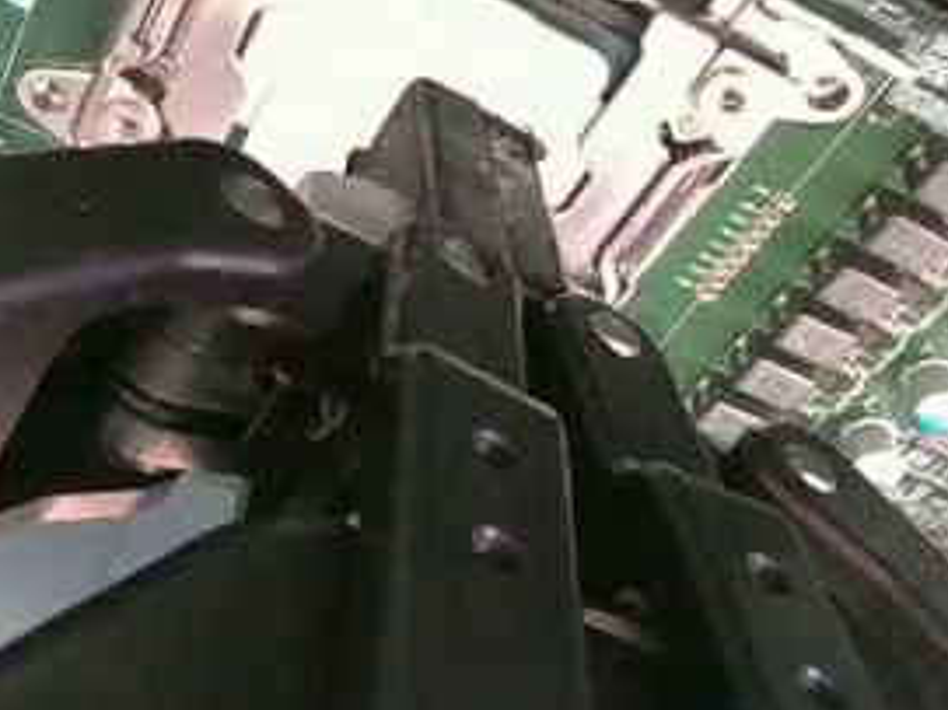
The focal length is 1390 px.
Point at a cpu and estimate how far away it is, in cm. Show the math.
Pixel: (397, 36)
Opposite edges: (243, 60), (610, 70)
Size in pixels = √((610 - 243)² + (70 - 60)²) = 367 px
Physical size ≈ 4.9 cm
Distance = focal length × physical size / size in pixels = 1390 × 4.9 / 367 = 18.6 cm
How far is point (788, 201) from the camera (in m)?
0.20
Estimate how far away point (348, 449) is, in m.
0.10
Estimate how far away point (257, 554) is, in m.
0.08
